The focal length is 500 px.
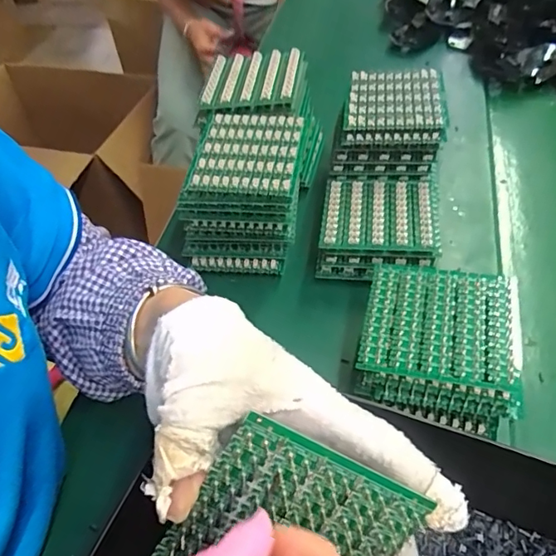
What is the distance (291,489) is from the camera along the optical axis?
7.30 inches

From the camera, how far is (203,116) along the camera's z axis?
0.448 meters

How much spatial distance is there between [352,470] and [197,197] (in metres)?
0.247

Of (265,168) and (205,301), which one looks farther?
(265,168)

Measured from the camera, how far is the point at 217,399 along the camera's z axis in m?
0.188

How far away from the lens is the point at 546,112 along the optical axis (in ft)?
1.858

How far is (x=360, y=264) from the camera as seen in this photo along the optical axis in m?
0.395

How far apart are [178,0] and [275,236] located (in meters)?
0.976

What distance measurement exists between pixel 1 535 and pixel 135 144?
1075mm

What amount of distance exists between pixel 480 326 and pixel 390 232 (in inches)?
4.43

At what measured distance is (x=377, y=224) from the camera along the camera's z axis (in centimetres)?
39.2

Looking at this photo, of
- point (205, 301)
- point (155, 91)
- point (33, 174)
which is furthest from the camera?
point (155, 91)

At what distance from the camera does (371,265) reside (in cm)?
39.1

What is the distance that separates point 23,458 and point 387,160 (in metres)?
0.343

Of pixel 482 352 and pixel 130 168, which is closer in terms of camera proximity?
pixel 482 352

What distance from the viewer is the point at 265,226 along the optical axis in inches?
15.36

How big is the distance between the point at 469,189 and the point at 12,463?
419 millimetres

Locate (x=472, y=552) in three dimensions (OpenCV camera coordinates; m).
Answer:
(0.104, 0.146, 0.267)

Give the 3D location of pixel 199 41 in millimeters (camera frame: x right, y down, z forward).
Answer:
(-164, -494, 1048)

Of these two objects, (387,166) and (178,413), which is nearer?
(178,413)

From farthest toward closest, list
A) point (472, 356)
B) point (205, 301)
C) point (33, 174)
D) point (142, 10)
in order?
point (142, 10) → point (33, 174) → point (472, 356) → point (205, 301)

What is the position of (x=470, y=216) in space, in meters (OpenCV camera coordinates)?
(0.171, -0.055, 0.445)

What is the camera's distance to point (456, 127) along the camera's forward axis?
544 millimetres
